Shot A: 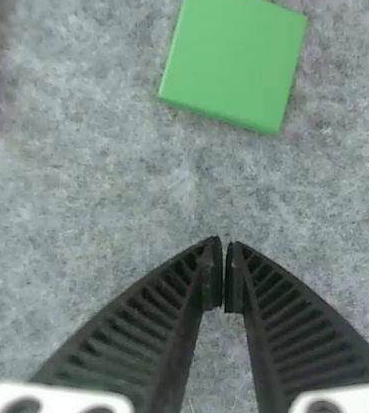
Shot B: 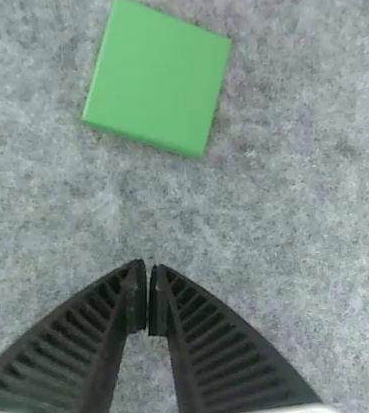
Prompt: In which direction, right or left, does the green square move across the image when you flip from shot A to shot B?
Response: left

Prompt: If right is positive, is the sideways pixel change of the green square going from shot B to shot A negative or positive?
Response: positive

